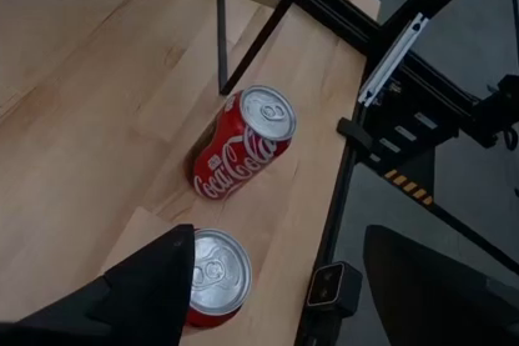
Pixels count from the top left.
Input: Does a 0.1 metres opening suffice to grasp the Coca-Cola can at pixel (x=246, y=138) across its width?
Output: yes
Input: Quick one: depth of the Coca-Cola can at pixel (x=246, y=138)? Answer in m. Round it.
Output: 0.32
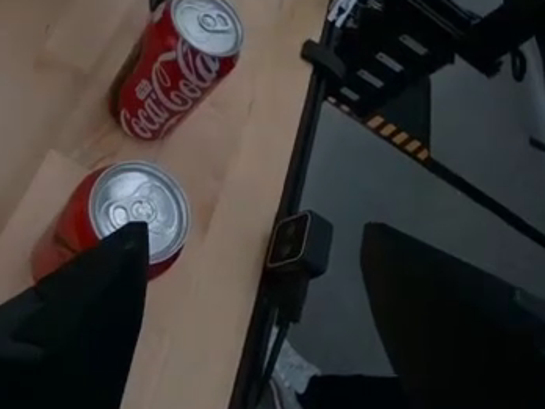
Input: Does a 0.1 metres opening suffice to grasp the red can at pixel (x=193, y=36) across its width?
Output: yes
Input: Quick one: depth of the red can at pixel (x=193, y=36)? Answer in m. Round it.
Output: 0.32
